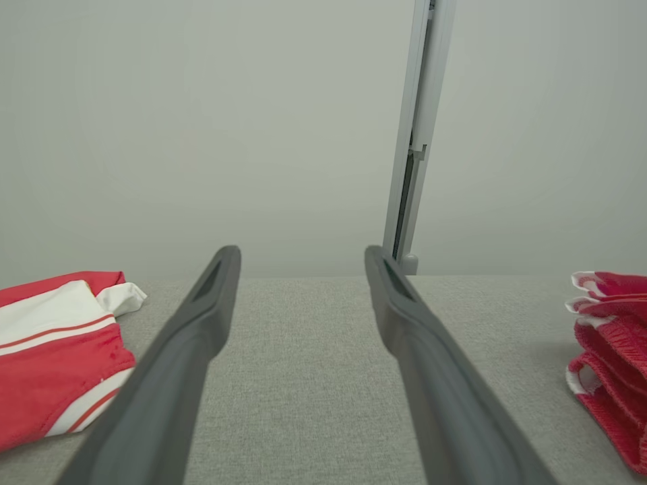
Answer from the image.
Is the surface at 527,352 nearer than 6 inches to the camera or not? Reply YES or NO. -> NO.
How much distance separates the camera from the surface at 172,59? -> 564 millimeters.
